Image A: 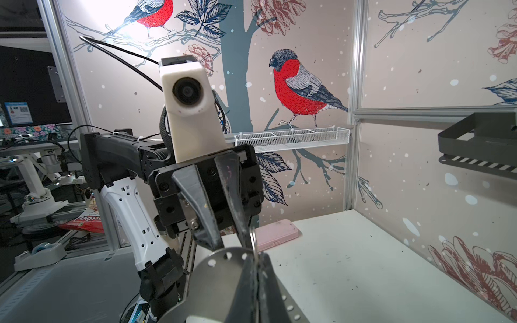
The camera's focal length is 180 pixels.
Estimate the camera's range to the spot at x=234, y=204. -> 0.125 metres
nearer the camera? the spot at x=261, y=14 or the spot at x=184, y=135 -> The spot at x=184, y=135
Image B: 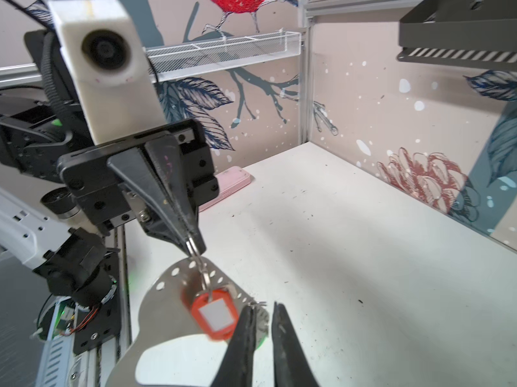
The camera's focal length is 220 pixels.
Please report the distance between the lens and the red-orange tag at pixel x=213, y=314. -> 0.128 metres
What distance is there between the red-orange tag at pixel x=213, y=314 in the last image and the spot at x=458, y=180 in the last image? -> 0.642 metres
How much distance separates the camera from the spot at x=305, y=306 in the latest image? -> 0.400 metres
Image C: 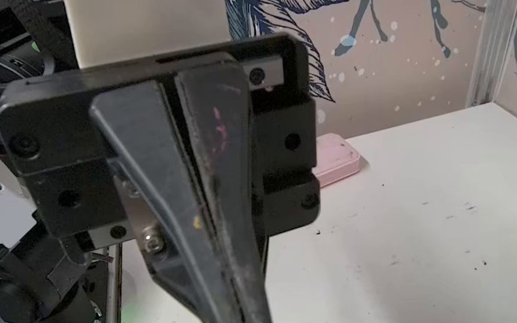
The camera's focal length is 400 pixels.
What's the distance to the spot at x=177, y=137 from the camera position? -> 0.116 metres
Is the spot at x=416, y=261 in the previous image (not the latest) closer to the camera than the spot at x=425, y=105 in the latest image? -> Yep
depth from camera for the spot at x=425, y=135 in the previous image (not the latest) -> 0.543 metres
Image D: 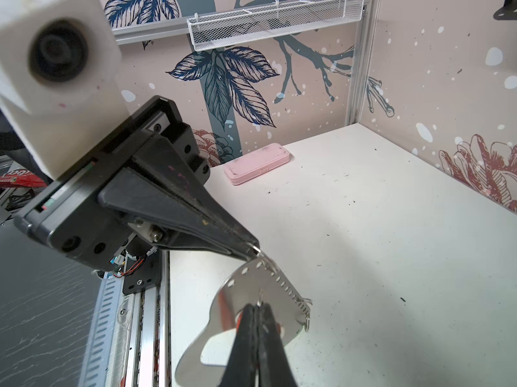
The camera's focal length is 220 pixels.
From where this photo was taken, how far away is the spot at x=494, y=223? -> 0.443 metres
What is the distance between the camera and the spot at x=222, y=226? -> 0.114 metres
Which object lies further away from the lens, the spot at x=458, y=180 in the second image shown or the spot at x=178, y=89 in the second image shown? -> The spot at x=178, y=89 in the second image shown
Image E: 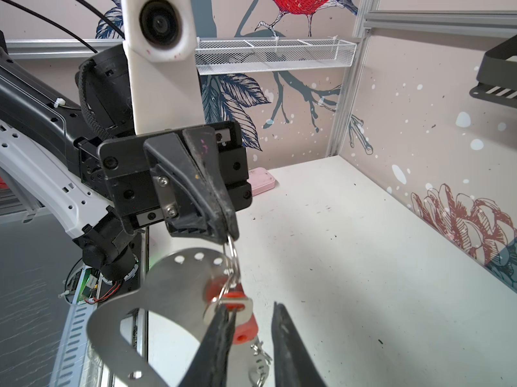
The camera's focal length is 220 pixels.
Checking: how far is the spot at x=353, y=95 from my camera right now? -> 0.790 metres
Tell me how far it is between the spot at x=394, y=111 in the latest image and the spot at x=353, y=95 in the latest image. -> 0.169 metres
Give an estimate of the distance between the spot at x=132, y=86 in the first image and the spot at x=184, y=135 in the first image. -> 0.630 metres
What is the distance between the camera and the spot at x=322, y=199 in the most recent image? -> 0.669 metres
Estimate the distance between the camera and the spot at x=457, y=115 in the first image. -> 0.454 metres
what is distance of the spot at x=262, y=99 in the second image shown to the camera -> 0.785 metres
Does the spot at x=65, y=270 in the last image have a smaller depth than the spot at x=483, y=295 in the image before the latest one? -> Nope
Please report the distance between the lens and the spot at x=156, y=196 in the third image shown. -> 0.103 metres
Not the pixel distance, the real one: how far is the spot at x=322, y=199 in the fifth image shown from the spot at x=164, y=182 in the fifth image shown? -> 0.589 metres
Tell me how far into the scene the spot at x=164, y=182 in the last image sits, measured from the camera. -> 0.139 metres
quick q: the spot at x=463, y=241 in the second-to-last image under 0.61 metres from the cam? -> Yep
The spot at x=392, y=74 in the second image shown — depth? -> 0.560 metres
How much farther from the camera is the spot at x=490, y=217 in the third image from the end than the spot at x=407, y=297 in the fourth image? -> 0.172 metres
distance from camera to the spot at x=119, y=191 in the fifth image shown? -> 0.140 metres
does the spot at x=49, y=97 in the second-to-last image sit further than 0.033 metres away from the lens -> Yep
